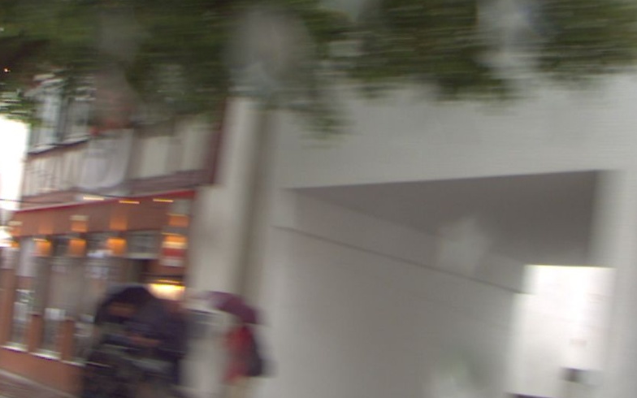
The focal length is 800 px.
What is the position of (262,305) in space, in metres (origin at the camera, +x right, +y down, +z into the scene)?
(-0.69, 1.25, 9.70)

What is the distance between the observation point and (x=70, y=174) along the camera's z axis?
519 inches

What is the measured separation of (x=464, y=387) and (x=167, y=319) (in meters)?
6.07

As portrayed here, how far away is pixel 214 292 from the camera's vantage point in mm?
10105

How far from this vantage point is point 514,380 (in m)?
14.6

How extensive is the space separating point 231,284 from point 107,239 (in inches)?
103

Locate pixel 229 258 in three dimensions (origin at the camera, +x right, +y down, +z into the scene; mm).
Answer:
(-1151, 737, 10294)

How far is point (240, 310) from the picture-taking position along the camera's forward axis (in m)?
8.58

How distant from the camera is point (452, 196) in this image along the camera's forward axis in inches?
352

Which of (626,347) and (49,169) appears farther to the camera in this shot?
(49,169)

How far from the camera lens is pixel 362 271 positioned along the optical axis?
10.8 meters

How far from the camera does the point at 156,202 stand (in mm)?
10787

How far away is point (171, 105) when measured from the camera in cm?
668

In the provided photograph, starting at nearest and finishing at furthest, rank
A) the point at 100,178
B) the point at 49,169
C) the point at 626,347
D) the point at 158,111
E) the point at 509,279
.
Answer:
1. the point at 626,347
2. the point at 158,111
3. the point at 100,178
4. the point at 509,279
5. the point at 49,169

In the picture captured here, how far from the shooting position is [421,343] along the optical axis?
38.0 feet

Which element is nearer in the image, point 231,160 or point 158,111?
point 158,111

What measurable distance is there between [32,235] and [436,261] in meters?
7.12

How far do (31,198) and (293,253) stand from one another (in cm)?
660

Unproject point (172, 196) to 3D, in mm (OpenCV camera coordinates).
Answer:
(-1921, -34, 10505)

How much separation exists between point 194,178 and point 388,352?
3.54 m

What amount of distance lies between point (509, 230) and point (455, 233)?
3.16ft

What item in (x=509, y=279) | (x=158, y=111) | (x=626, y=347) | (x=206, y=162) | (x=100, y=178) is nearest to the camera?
(x=626, y=347)

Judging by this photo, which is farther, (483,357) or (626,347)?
(483,357)
